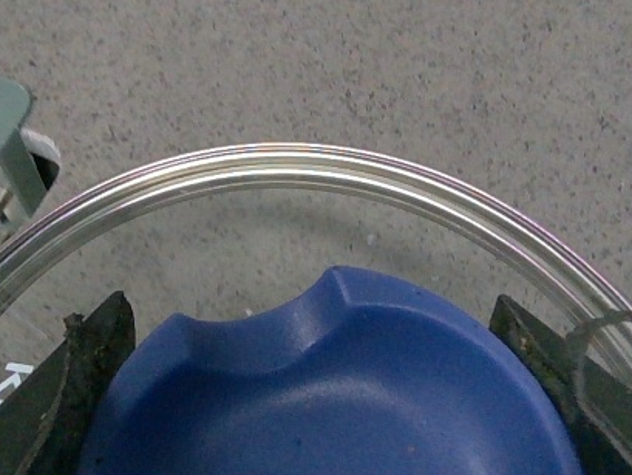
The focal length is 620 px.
Camera-to-surface at column 207, row 379 range (inches)?
Answer:
3
I need to know if the surface at column 149, row 192 is closer than 10 inches to the camera. (yes/no)
Answer:
yes
Estimate how far from the lens the surface at column 523, row 317 is. Give it in inches.
Answer:
4
Can you tell how far the surface at column 181, row 184 is from the camera (inches)?
Answer:
5
depth from camera for the surface at column 93, row 287
Give it in inches.
Answer:
8
Which one is closer to the lens, the surface at column 430, row 338 or the surface at column 461, row 293, in this image?
Answer:
surface at column 430, row 338
I'm wondering how far the surface at column 207, row 379 is from the surface at column 461, row 293. Give it in inches.
Answer:
6
